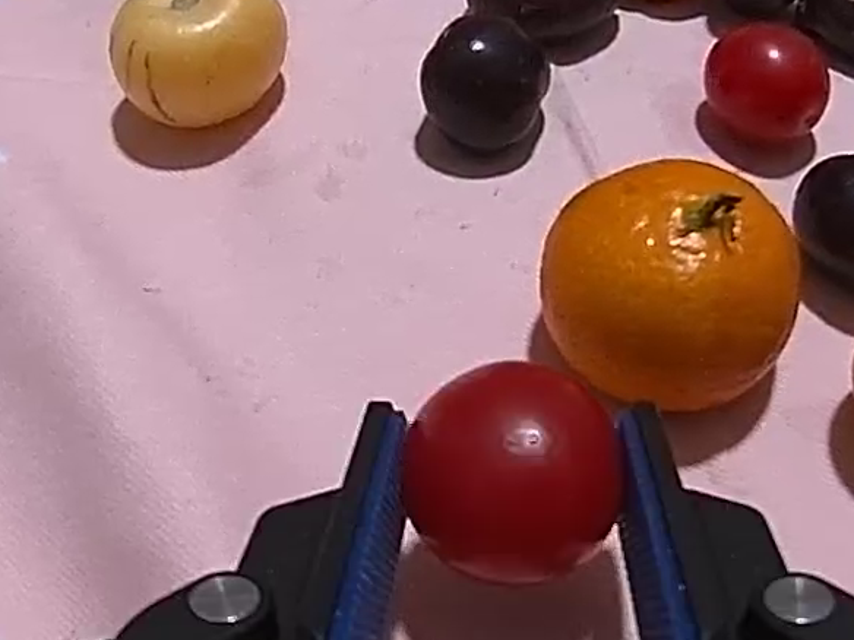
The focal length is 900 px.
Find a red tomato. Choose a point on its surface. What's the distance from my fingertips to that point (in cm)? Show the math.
Where the fingertips would meet: at (506, 445), depth ≈ 13.1 cm
Red tomato: at (514, 472), depth ≈ 10.7 cm
Ahead = object depth - fingertip depth = 10.7 - 13.1 = -2.4 cm
Right of the fingertips ≈ 0.1 cm
Down from the fingertips ≈ -0.3 cm
Straight-line distance = sqrt(ahead^2 + right^2 + down^2) = sqrt((-2.4)^2 + 0.1^2 + (-0.3)^2) = 2.4 cm
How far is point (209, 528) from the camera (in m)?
0.136
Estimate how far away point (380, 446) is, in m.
0.108
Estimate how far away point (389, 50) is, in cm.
23.5
